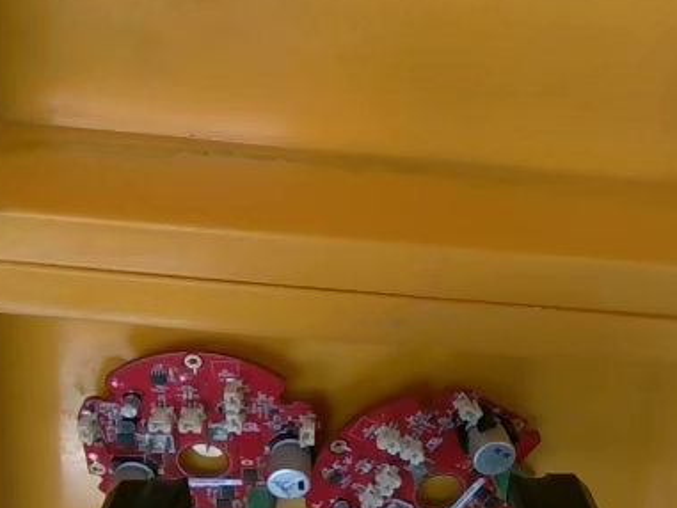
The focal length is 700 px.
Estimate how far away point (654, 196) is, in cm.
24.1
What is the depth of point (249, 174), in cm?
22.0
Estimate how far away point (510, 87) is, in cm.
23.7
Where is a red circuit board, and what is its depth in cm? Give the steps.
Location: (175, 393)
Opposite edges: (89, 398), (266, 456)
Size in pixels = √((266 - 89)² + (456 - 398)²) = 186 px
True size ≈ 7.0 cm
Depth = focal length × true size / size in pixels = 700 × 7.0 / 186 = 26.3 cm
